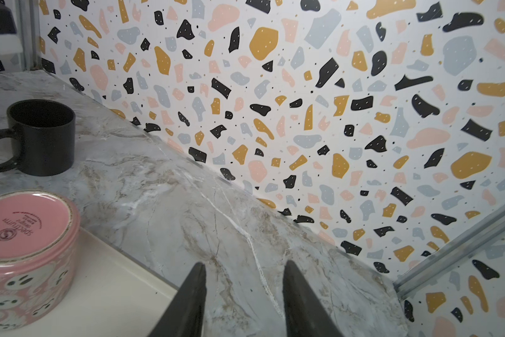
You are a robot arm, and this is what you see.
Reading the image from its top edge downward, does the pink cup come after the handle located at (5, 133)? -> Yes
If a flash went off at the camera, which object would its light reach first, the handle or the pink cup? -> The pink cup
If this picture were projected onto a translucent screen, which side would the pink cup be on for someone watching from behind it: left or right? -> Right
Would moving the gripper right in the camera's view bring it closer to the pink cup? -> No
